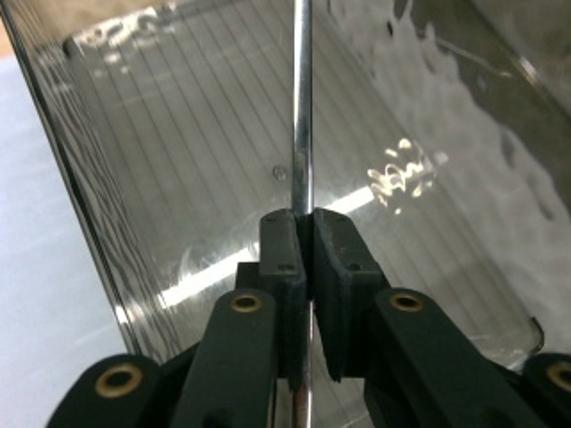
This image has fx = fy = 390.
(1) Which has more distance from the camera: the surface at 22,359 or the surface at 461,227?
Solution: surface at 461,227
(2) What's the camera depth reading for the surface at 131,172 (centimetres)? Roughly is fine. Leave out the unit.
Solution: 19
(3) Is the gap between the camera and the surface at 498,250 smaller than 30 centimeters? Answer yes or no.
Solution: Yes
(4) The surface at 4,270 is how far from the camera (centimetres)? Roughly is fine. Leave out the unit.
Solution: 17
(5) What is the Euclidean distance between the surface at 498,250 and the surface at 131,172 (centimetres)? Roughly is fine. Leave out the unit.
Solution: 18
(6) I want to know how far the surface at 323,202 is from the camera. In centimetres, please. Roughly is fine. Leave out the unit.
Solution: 19
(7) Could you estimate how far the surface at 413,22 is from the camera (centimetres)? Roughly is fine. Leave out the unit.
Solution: 17
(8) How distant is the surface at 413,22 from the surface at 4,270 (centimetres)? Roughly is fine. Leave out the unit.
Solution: 21
